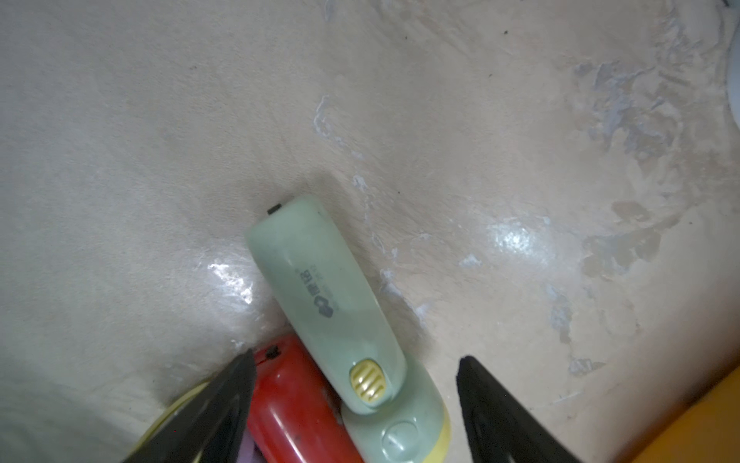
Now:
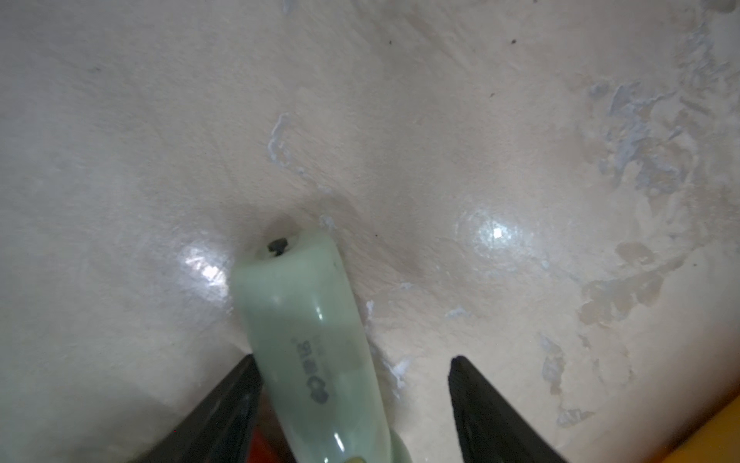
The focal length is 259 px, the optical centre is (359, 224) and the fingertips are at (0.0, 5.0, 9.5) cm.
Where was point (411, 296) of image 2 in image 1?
[430, 245]
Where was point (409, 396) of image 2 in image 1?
[430, 336]
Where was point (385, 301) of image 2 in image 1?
[407, 249]
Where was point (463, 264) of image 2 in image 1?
[473, 218]
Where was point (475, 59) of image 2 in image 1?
[474, 47]
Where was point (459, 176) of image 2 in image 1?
[466, 143]
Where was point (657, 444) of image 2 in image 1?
[672, 399]
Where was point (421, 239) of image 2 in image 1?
[435, 196]
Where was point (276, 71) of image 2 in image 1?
[320, 64]
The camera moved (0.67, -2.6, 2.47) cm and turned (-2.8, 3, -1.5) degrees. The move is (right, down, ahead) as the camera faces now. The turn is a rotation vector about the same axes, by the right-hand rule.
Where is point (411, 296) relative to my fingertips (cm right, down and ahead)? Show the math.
Same point in image 1: (430, 245)
Lens distortion: small
With the camera's turn undone = (430, 245) rotated by (2.8, -3, 1.5) degrees = (415, 234)
Parallax in y = 234 - 296 = -62 px
Pixels from centre = 234 - 224 = 10 px
Depth = (focal length * move down - pixels from centre * move ahead) / parallax = (259 * (-2.6) - 10 * 2.47) / (-62) = (-673.4 - 24.7) / (-62) = -698.1 / (-62) = 11.3 cm
Right of the camera: about 2.3 cm
Down from the camera: about 2.9 cm
From the fingertips = (right, down, depth) - fingertips = (2.3, 2.9, 11.3) - (0.0, 5.0, 9.5) = (2.3, -2.1, 1.8) cm
Would closing now pinch that exact spot? no
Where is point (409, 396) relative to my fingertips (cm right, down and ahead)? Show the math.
Same point in image 1: (430, 336)
Lens distortion: small
With the camera's turn undone = (430, 336) rotated by (2.8, -3, 1.5) degrees = (412, 322)
Parallax in y = 322 - 396 = -74 px
Pixels from centre = 322 - 224 = 98 px
Depth = (focal length * move down - pixels from centre * move ahead) / parallax = (259 * (-2.6) - 98 * 2.47) / (-74) = (-673.4 - 242.06) / (-74) = -915.46 / (-74) = 12.4 cm
Right of the camera: about 2.4 cm
Down from the camera: about 7.7 cm
From the fingertips = (right, down, depth) - fingertips = (2.4, 7.7, 12.4) - (0.0, 5.0, 9.5) = (2.4, 2.7, 2.9) cm
Would closing now pinch that exact spot? no
